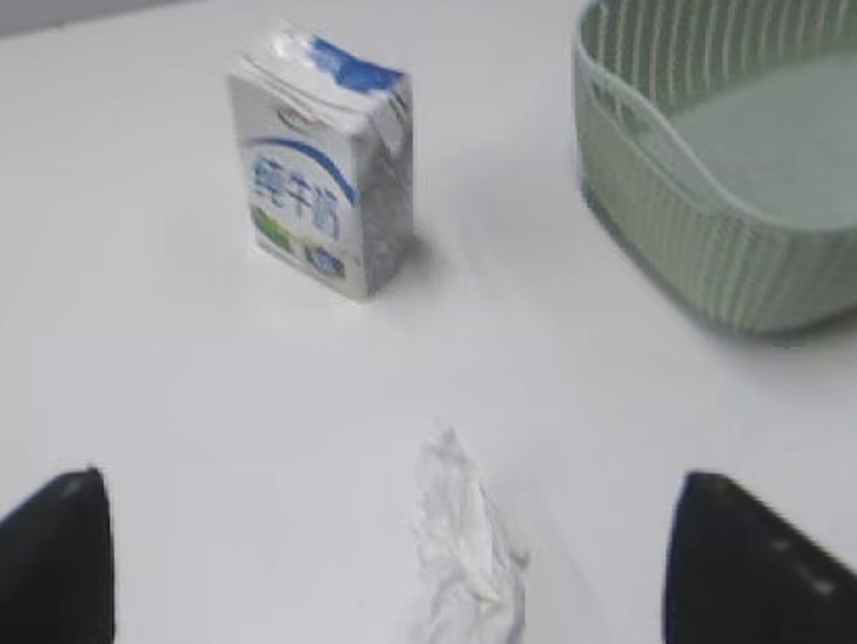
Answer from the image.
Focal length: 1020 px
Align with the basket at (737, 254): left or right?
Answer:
right
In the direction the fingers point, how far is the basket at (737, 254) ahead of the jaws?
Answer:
21.2 centimeters
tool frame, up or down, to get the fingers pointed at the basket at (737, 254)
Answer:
down
